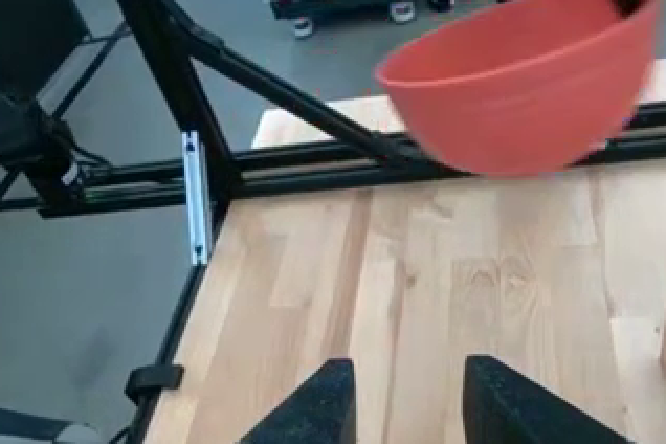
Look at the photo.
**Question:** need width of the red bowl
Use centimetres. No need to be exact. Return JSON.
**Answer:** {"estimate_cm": 12}

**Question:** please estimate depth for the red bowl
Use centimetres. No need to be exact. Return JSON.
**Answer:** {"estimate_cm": 31}

